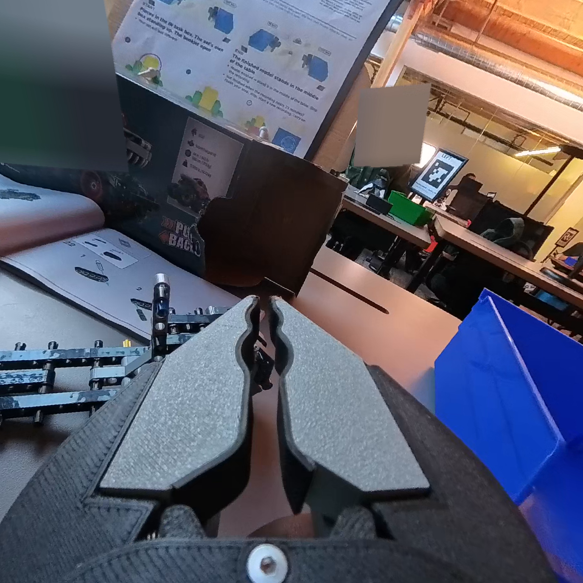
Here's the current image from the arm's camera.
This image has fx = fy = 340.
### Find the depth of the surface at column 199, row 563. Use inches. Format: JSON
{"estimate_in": 1.7}

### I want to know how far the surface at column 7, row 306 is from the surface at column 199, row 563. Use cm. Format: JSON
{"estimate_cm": 24.6}

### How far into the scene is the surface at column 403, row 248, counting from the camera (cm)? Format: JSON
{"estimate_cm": 198.3}

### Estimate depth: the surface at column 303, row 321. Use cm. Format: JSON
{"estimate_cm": 11.6}

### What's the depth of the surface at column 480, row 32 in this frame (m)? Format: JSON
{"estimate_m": 5.736}

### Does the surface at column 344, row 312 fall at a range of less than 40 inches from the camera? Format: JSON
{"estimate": true}

